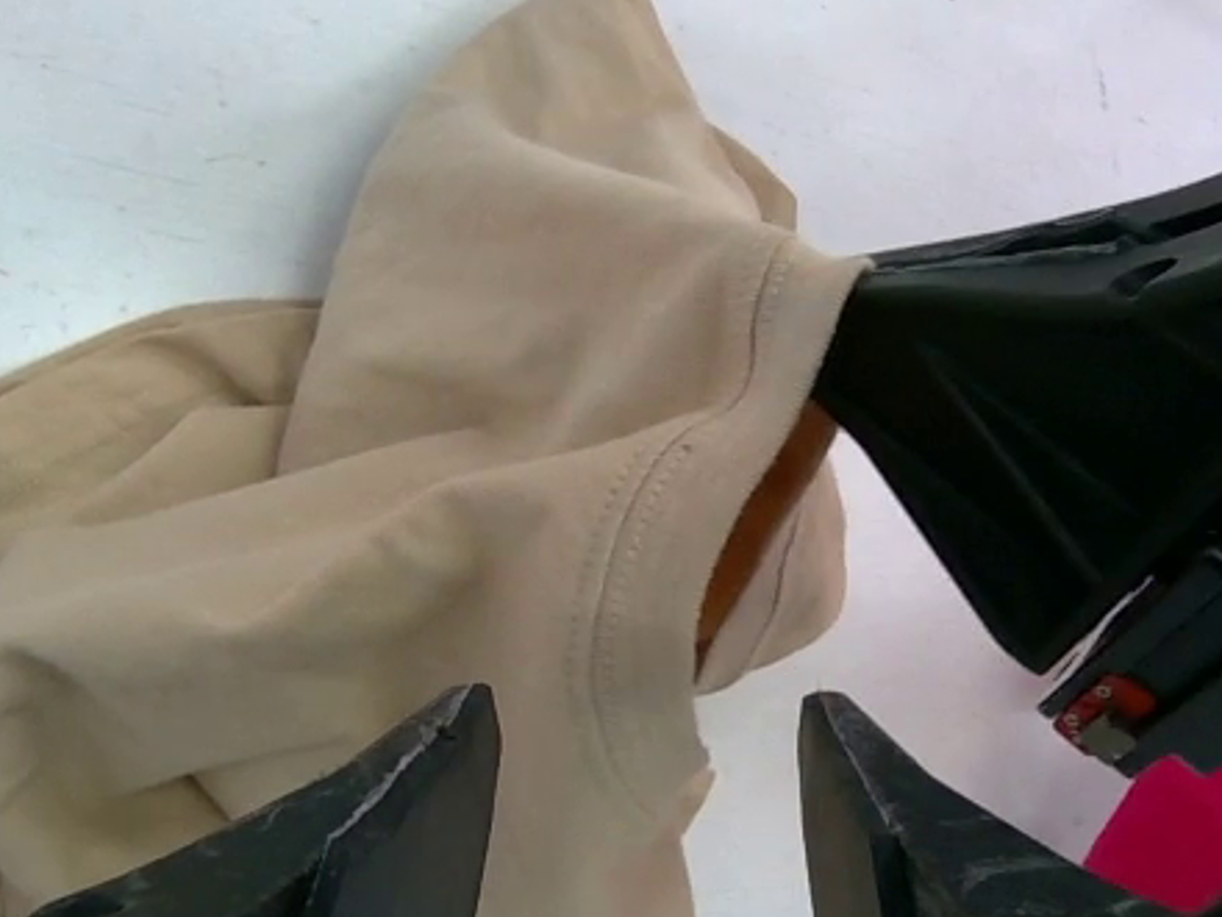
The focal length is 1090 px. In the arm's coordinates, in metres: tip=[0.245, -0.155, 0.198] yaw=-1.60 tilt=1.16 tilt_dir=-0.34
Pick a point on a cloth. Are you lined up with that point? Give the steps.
Cloth: pixel (154, 576)
Where the gripper would land, going straight down: (277, 742)
Offset right in the image ≈ -0.048 m
Offset up in the image ≈ 0.029 m
Image right, in the arm's axes = (cos(yaw), sin(yaw)) = (cos(-1.60), sin(-1.60)) = (-0.029, -1.000)
Image up, in the arm's axes = (-sin(yaw), cos(yaw)) = (1.000, -0.029)
Move = offset right × image right + offset up × image up = -0.048 × (-0.029, -1.000) + 0.029 × (1.000, -0.029) = (0.030, 0.047) m
Goal = tip + move = (0.245, -0.155) + (0.030, 0.047) = (0.275, -0.108) m
Length of the move = √(0.030² + 0.047²) = 0.056 m
Lined up (within 0.02 m)? 0.056 ≥ 0.02, so no
